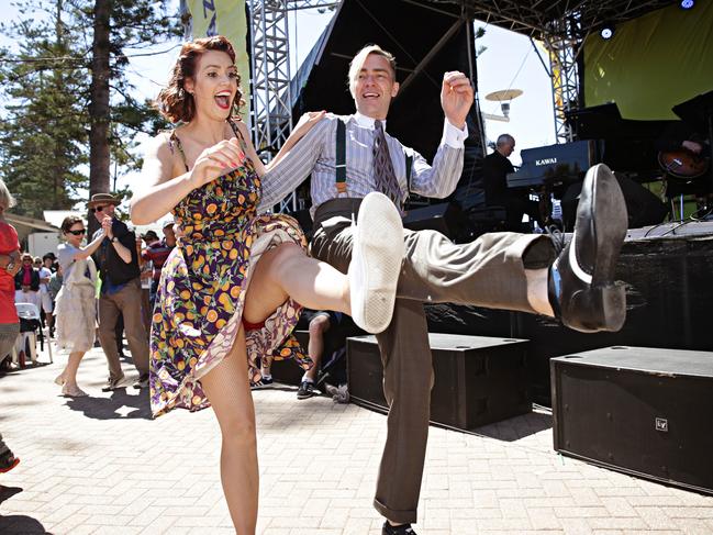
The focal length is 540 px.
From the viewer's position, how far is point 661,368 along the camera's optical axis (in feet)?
9.30

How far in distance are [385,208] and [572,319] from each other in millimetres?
633

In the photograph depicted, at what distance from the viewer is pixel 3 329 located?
10.3 feet

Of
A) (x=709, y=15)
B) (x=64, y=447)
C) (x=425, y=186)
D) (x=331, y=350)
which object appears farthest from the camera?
(x=709, y=15)

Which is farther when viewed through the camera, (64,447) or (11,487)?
(64,447)

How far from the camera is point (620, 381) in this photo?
2.96 metres

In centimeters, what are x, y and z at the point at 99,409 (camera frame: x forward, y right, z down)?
(545, -260, 143)

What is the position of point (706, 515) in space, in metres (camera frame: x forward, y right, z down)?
(2.43, 1.58, 1.12)

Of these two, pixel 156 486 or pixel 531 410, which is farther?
pixel 531 410

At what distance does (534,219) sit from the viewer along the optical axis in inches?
303

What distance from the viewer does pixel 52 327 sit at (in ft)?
42.7

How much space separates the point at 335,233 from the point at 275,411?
3239mm

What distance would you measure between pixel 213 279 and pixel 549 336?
10.6 feet

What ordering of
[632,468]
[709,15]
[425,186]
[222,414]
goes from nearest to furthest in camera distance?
[222,414] < [425,186] < [632,468] < [709,15]

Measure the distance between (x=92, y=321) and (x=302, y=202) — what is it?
4.01m

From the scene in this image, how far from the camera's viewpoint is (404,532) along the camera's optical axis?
1.94 metres

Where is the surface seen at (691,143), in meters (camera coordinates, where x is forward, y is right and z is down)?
(6.51, 4.05, -1.50)

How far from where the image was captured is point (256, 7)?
8812 mm

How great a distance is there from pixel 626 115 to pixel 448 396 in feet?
33.4

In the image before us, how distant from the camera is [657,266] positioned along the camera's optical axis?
3.72 meters

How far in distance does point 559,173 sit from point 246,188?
5616 millimetres

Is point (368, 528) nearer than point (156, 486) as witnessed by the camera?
Yes

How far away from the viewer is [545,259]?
4.76 ft
